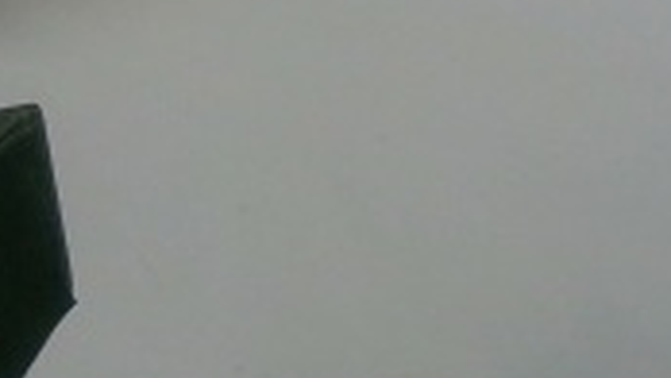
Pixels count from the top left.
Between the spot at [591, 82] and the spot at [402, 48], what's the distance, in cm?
7.3 centimeters
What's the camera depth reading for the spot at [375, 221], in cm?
24.6 centimeters
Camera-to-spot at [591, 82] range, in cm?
29.0 centimeters
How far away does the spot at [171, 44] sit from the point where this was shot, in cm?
33.6 centimeters
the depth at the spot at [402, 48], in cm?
31.8 centimeters
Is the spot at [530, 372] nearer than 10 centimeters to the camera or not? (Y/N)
N
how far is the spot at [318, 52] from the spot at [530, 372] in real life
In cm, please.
16.5 centimeters
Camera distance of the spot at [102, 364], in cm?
21.6 centimeters
